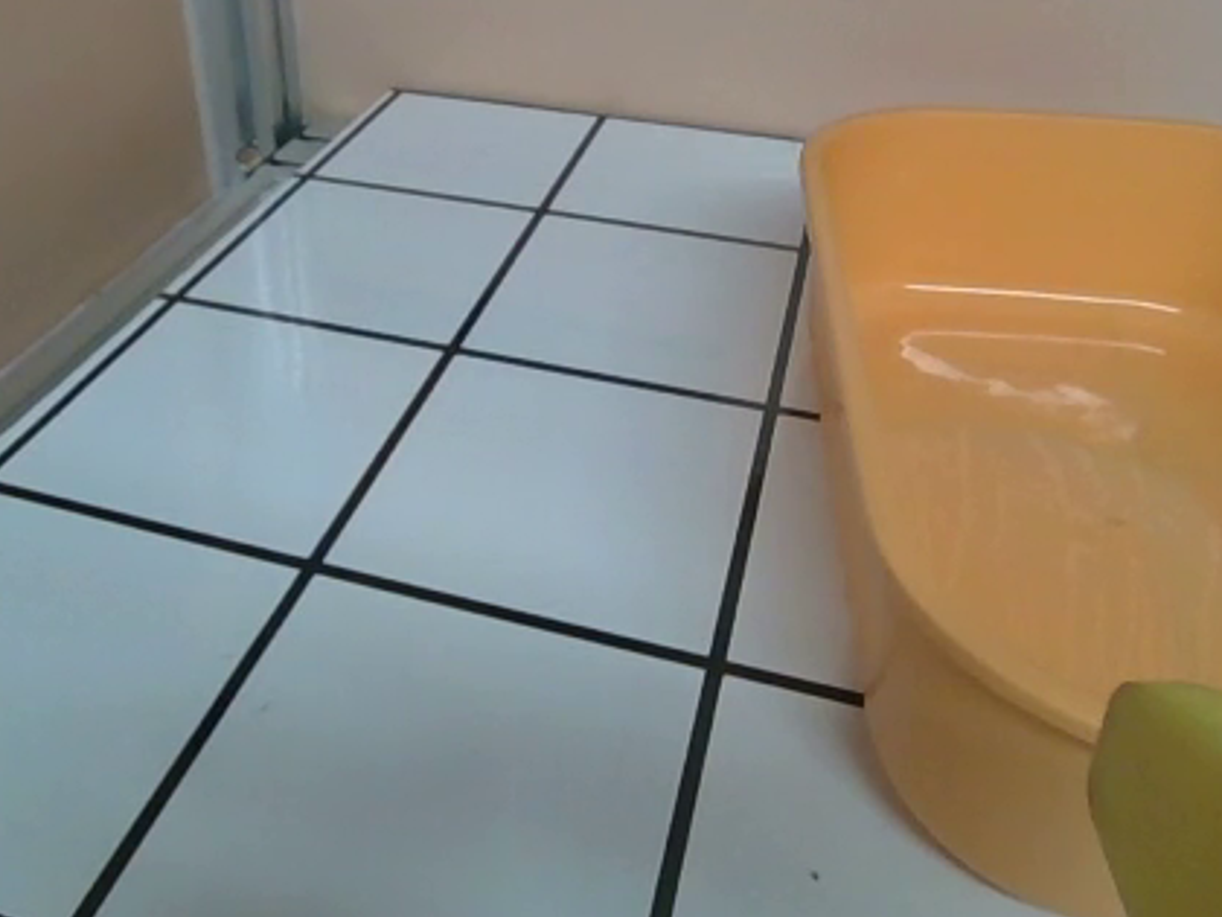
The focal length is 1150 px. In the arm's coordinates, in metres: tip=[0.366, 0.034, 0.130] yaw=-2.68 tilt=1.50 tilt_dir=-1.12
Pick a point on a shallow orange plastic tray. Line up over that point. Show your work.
Shallow orange plastic tray: pixel (1133, 356)
Where the gripper would land: below the picture
Error right in the picture ≈ 0.191 m
Error up in the picture ≈ 0.233 m
Picture right, in the arm's axes = (cos(yaw), sin(yaw)) = (cos(-2.68), sin(-2.68)) = (-0.895, -0.445)
Picture up, in the arm's axes = (-sin(yaw), cos(yaw)) = (0.445, -0.895)
Move = error right · picture right + error up · picture up = 0.191 · (-0.895, -0.445) + 0.233 · (0.445, -0.895) = (-0.067, -0.294) m
Goal = tip + move = (0.366, 0.034) + (-0.067, -0.294) = (0.299, -0.260) m
Distance to move = √((-0.067)² + (-0.294)²) = 0.302 m
Lined up before the move (within 0.02 m)? 0.302 ≥ 0.02, so no
